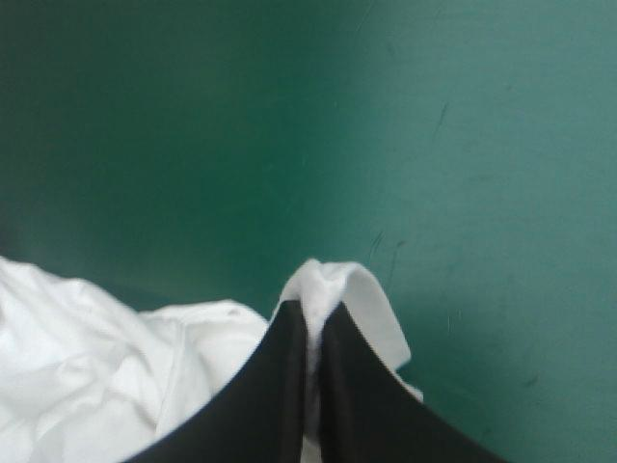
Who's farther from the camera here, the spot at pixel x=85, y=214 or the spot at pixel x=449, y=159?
spot at pixel x=85, y=214
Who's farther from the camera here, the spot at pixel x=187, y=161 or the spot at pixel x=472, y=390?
spot at pixel x=187, y=161
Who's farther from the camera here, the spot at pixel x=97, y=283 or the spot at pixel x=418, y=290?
spot at pixel x=97, y=283
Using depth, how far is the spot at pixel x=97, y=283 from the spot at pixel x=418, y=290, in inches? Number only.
8.2
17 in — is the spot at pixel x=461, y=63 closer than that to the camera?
Yes.
